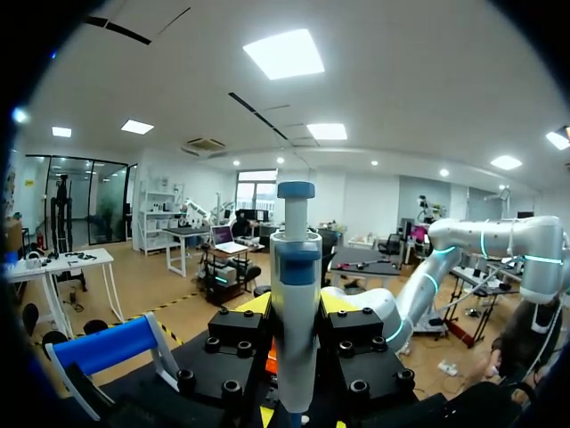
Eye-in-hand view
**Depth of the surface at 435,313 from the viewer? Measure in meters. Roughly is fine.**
1.7 meters

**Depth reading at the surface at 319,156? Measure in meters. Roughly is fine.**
4.1 meters

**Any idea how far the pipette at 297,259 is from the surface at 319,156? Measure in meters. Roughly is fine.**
4.4 meters

